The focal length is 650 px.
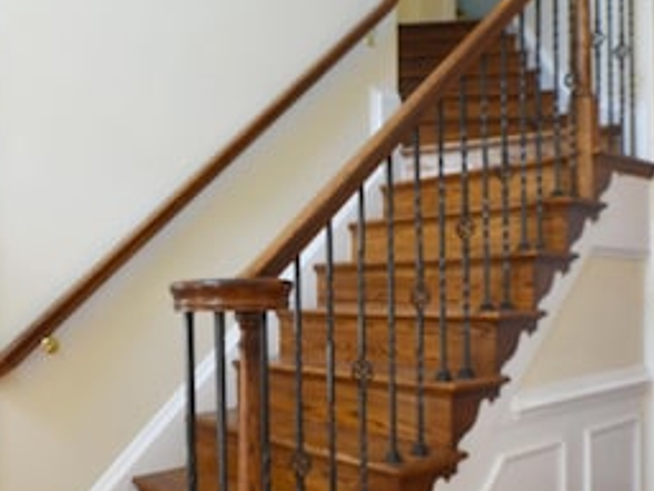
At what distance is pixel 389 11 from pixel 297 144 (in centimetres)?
84

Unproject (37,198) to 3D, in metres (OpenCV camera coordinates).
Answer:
(-0.92, -0.14, 1.96)

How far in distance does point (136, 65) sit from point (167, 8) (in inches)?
10.6

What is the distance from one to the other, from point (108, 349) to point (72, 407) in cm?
22

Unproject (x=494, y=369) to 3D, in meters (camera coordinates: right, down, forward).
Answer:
(0.47, 0.37, 1.91)

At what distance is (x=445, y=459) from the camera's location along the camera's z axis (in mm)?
1696

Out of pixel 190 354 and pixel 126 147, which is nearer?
pixel 190 354

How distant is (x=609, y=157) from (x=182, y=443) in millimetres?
1832

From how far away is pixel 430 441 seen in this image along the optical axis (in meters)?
1.77

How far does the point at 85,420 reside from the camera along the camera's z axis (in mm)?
2006

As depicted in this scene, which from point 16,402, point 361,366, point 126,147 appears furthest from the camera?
point 126,147

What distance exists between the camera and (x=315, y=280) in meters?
2.73

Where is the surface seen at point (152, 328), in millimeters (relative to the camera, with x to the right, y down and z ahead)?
(-633, 301, 2230)

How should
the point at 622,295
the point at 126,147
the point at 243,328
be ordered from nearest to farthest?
the point at 243,328 < the point at 126,147 < the point at 622,295

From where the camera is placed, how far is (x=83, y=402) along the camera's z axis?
6.59 feet

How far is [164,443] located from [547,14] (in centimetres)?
347

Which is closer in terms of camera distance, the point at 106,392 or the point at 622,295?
the point at 106,392

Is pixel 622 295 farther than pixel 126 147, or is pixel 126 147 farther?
pixel 622 295

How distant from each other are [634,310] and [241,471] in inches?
80.6

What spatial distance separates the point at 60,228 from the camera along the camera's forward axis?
201 centimetres

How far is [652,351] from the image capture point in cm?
277

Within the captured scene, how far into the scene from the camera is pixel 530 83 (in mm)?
3995

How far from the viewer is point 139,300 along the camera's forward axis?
86.4 inches
